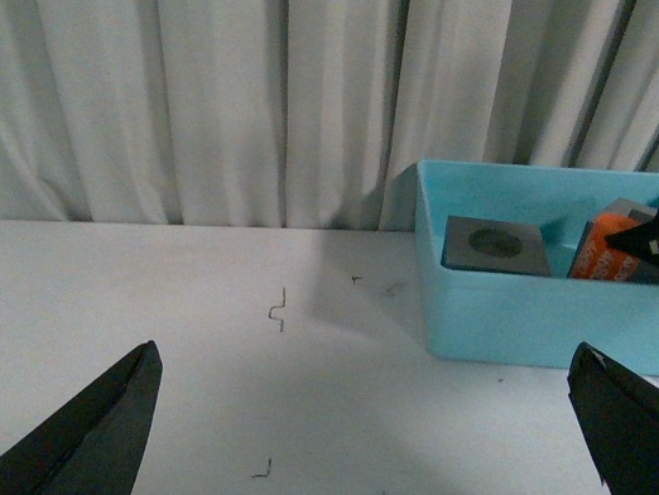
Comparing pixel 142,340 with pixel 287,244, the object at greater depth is pixel 287,244.
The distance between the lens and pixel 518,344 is 45cm.
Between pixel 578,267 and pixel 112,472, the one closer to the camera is pixel 112,472.
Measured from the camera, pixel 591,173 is 60cm away.
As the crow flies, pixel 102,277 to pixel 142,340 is 12cm.
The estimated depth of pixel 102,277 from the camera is 56cm.
